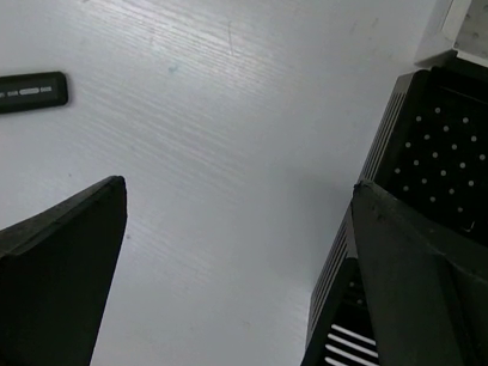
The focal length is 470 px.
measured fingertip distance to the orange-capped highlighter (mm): 240
